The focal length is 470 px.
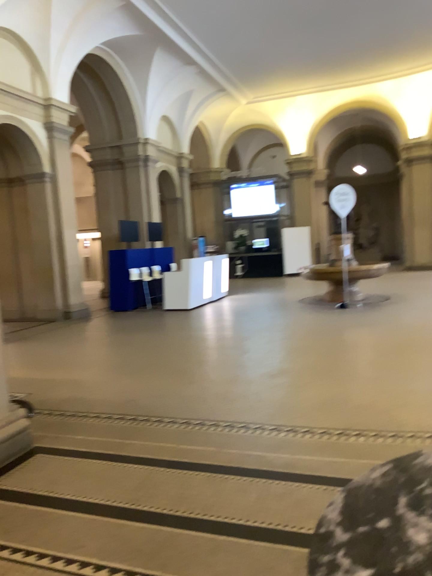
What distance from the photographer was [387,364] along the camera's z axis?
16.2 ft

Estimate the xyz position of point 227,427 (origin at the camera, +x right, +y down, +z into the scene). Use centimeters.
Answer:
(10, 114, 372)

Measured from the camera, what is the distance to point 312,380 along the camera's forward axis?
4.72 metres

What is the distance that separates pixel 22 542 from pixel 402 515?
241 cm

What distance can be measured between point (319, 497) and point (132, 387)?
2620mm

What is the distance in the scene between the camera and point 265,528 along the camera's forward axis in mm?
2359

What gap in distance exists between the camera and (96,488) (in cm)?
288

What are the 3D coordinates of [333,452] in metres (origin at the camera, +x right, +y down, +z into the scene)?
(0.78, 1.13, 3.14)

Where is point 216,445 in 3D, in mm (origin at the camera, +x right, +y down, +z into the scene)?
(7, 1176, 3408)

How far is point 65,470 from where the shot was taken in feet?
10.4

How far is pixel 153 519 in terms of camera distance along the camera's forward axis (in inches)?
98.6

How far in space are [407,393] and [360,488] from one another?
3.87 m

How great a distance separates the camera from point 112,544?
2326 millimetres

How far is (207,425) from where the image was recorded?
3795 millimetres

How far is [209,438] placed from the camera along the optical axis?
353 centimetres
